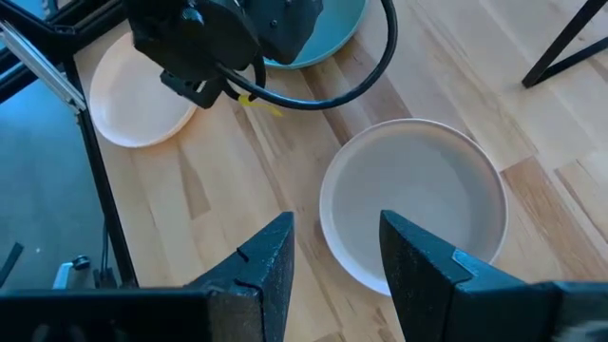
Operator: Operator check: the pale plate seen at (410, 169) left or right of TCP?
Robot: right
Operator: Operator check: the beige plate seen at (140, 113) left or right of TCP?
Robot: left
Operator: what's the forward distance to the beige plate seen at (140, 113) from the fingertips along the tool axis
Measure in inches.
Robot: 13.9 inches
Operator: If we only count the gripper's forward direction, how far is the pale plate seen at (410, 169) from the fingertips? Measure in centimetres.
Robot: 22.5 centimetres
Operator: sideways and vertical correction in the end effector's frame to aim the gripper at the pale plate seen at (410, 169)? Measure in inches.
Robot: 4.0 inches right, 2.5 inches down
